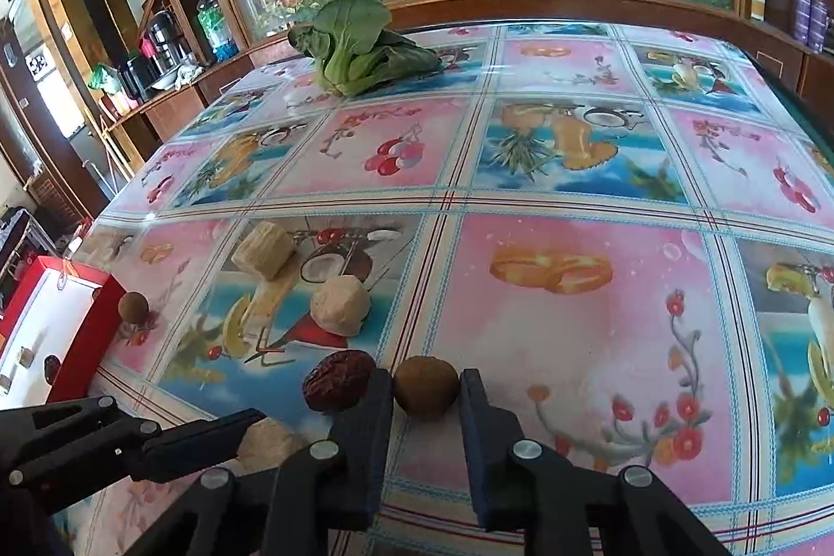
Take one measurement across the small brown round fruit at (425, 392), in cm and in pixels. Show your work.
True span ≈ 2.1 cm
Opposite edges: (425, 356), (425, 419)
Span in pixels = 419 - 356 = 63 px
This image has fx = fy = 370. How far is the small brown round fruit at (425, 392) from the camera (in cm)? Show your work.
Distance = focal length × true span / span in pixels = 370 × 2.1 / 63 = 12.3 cm
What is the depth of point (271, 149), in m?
0.30
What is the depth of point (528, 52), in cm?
32.0
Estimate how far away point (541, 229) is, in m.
0.17
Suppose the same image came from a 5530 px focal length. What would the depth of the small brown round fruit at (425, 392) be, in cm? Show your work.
Distance = focal length × true span / span in pixels = 5530 × 2.1 / 63 = 184.3 cm
